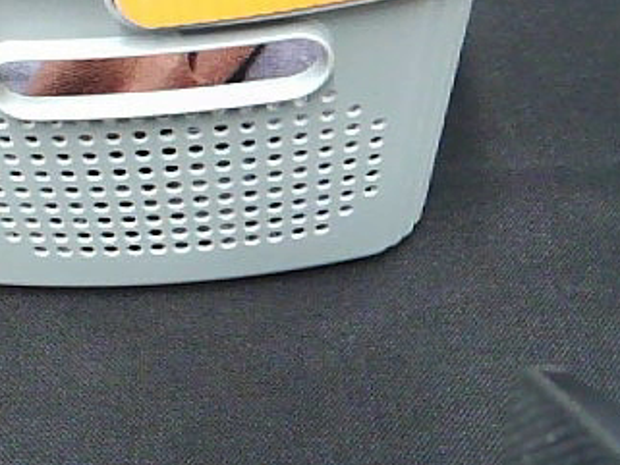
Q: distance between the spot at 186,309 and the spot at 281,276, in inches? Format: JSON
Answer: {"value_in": 1.9}
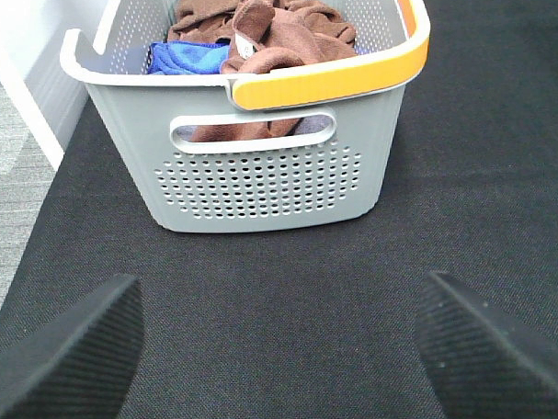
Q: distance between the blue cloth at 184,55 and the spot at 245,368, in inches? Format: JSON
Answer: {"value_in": 13.2}
